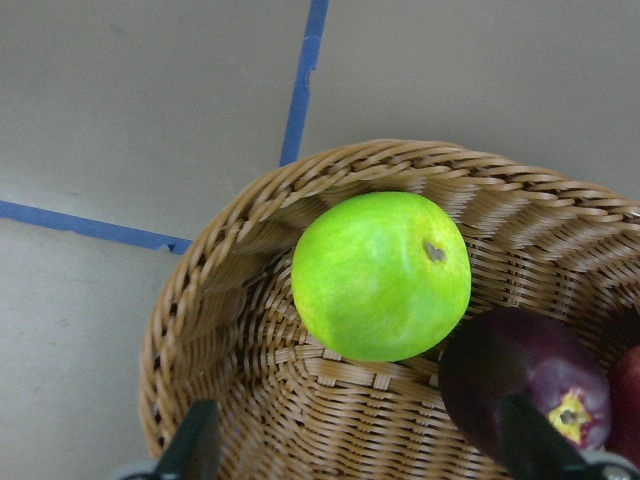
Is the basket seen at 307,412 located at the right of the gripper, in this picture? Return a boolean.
false

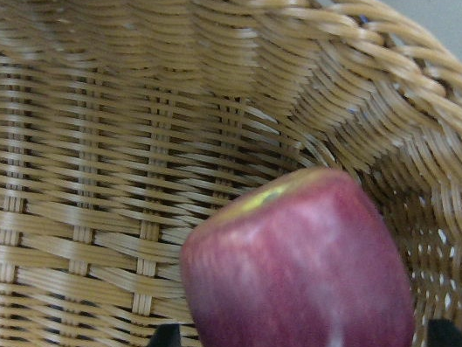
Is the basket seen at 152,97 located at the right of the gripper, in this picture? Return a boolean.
false

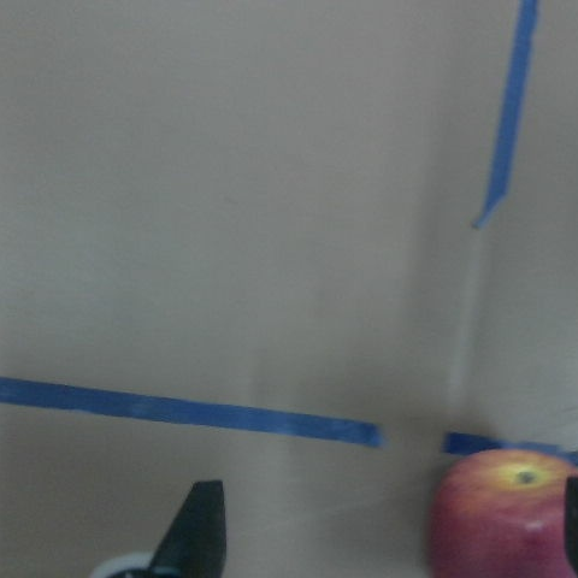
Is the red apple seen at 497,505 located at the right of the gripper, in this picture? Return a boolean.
true

